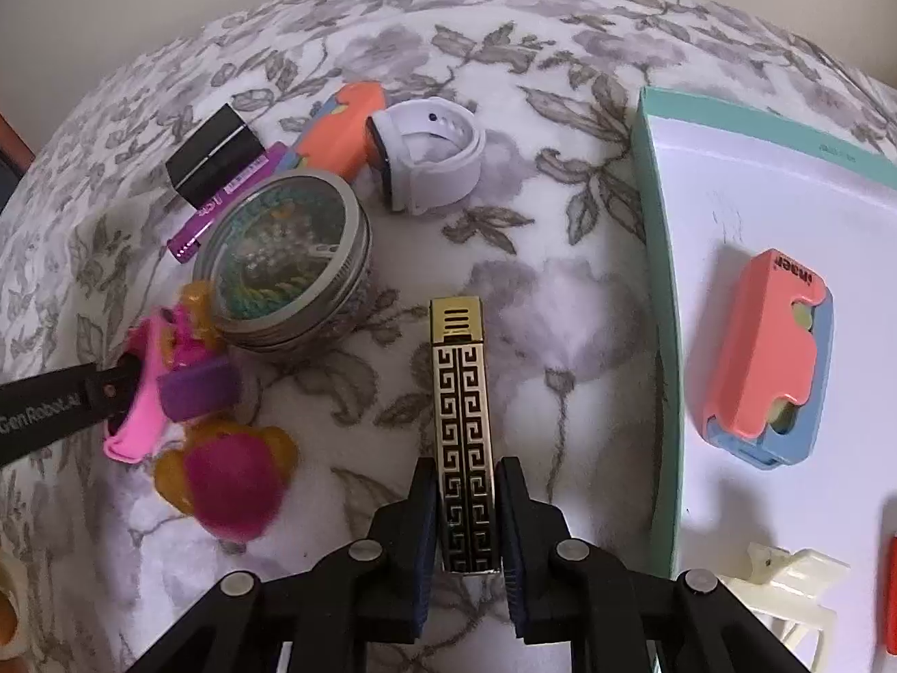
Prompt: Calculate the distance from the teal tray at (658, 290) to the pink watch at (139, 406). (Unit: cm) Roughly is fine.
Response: Estimated: 18 cm.

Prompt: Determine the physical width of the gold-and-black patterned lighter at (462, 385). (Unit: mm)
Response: About 15 mm, judging by the image.

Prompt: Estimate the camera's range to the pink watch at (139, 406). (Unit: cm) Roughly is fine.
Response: That's 11 cm.

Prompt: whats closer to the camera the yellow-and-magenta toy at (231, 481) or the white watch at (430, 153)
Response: The yellow-and-magenta toy is closest.

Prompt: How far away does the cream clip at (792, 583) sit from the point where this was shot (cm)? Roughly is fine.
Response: Close to 8 cm.

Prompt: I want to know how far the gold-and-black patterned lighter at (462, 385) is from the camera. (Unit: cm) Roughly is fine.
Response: Roughly 12 cm from the viewpoint.

